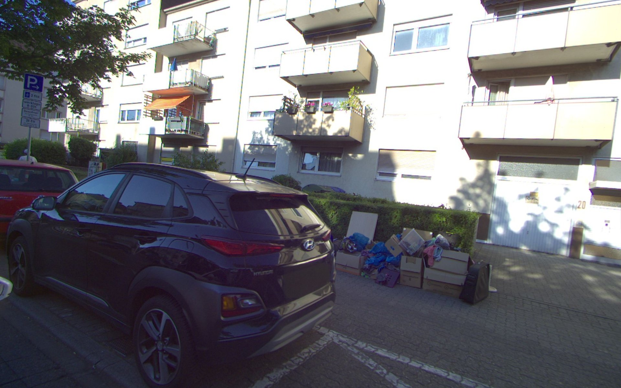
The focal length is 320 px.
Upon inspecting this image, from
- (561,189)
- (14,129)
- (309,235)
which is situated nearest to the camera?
(309,235)

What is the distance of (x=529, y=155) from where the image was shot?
37.7ft

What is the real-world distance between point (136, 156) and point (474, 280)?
23971 mm

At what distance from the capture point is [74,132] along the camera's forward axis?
84.6 feet

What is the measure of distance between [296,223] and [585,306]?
5.55 m

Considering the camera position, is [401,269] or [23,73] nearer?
[401,269]

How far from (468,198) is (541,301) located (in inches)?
303

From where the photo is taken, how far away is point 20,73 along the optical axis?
9457 mm

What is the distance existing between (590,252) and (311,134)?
11.0 metres

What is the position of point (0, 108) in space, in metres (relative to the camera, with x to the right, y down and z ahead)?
(-38.72, -11.32, 39.72)

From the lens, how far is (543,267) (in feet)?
27.3

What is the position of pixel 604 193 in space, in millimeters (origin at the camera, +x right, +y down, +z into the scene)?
(9578, -275, 10444)

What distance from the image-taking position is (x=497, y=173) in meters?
12.0

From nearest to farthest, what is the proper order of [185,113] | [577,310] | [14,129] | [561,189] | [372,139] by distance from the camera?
[577,310], [561,189], [372,139], [185,113], [14,129]

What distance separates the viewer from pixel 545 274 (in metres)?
7.57

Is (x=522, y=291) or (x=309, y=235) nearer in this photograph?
(x=309, y=235)

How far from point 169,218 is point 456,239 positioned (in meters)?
5.04

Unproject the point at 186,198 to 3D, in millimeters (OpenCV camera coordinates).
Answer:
(-956, -34, 2433)

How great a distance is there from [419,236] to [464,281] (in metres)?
1.21

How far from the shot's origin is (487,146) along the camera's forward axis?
12161mm

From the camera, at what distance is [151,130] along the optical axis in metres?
20.7

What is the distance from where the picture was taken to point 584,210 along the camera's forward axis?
1062cm

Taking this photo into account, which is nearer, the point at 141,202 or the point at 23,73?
the point at 141,202
